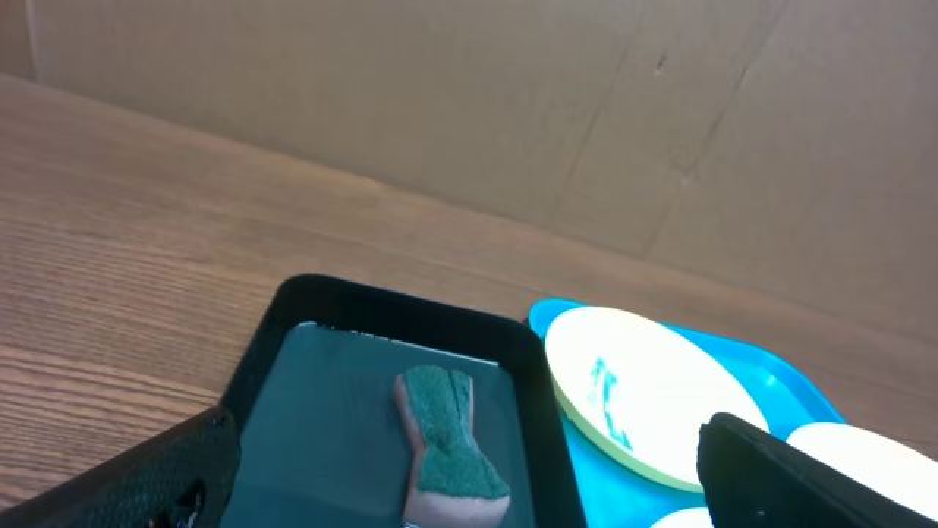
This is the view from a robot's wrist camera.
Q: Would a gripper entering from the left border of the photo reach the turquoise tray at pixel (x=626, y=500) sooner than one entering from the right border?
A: no
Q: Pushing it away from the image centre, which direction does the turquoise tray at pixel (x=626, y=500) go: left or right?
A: right
